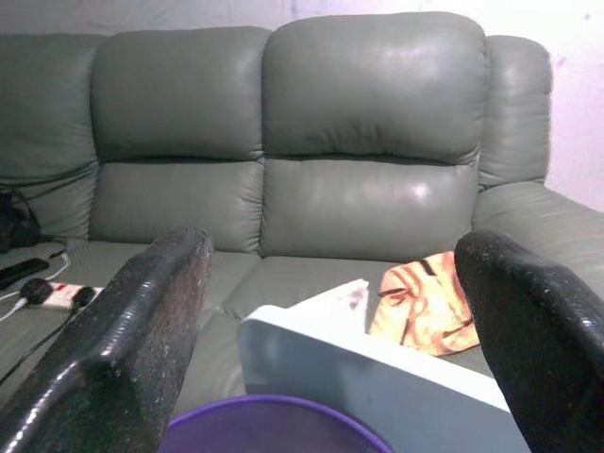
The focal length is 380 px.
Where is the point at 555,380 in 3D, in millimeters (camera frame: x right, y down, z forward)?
(43, 27, 64)

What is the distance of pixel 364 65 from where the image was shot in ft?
2.880

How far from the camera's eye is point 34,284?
2.609 feet

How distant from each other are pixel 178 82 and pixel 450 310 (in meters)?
0.826

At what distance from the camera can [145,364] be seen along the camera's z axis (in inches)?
2.44

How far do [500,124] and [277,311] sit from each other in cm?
77.4

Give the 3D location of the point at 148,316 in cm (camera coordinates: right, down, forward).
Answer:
(-2.5, 1.6, 6.3)

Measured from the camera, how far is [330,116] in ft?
2.973

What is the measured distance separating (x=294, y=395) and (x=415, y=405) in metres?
0.135

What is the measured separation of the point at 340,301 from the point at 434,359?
436 millimetres

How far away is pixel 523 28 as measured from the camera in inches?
40.10

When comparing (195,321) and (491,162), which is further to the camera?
(491,162)

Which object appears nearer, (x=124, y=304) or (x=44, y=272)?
(x=124, y=304)

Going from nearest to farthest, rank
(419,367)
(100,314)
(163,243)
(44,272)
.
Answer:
(100,314) < (163,243) < (419,367) < (44,272)

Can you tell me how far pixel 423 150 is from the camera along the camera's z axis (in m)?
0.900

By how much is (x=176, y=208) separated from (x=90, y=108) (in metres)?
0.391

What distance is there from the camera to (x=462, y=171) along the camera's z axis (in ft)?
2.958

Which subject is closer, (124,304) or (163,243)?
(124,304)

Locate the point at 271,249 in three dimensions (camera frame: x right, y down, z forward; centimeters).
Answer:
(-7.0, 7.2, 96.2)

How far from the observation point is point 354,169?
0.934 metres

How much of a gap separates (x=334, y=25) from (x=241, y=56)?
24.2 centimetres

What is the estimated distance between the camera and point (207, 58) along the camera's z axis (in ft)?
3.196

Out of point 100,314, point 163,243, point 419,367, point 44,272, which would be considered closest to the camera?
point 100,314
